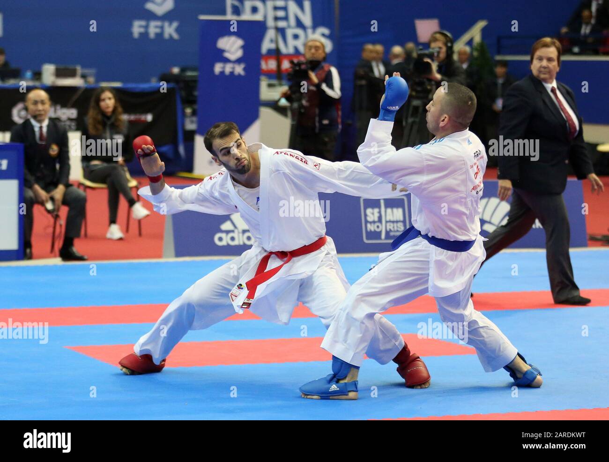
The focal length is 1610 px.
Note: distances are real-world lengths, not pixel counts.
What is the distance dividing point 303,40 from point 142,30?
3.95 meters

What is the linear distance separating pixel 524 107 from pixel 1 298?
180 inches

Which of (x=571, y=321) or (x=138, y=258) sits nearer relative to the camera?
(x=571, y=321)

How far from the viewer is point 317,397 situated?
8.29 metres

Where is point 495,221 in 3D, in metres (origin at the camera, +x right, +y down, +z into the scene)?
(2.19, -0.11, 18.47)

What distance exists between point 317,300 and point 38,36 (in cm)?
2515

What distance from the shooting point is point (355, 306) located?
26.9ft

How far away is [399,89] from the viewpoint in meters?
7.91

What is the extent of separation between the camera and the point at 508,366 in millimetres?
8709

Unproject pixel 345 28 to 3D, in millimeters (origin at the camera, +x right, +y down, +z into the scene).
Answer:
(831, -4092, 32620)

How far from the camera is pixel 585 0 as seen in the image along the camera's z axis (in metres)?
36.7

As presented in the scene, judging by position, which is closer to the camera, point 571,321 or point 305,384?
point 305,384

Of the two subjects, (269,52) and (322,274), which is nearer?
(322,274)

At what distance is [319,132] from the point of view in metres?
20.8

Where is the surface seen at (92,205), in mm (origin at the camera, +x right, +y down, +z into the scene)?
(-3180, -386, 24091)

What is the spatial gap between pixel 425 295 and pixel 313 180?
18.1ft

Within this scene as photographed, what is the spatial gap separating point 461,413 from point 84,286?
7.11 meters

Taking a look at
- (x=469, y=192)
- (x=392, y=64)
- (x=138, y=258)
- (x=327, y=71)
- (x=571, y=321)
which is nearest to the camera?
(x=469, y=192)

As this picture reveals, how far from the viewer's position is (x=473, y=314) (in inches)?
340

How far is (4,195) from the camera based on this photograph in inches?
639

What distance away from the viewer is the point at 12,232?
53.3 ft

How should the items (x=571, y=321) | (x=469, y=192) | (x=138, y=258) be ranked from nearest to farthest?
(x=469, y=192), (x=571, y=321), (x=138, y=258)

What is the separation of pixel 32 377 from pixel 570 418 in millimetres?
3176
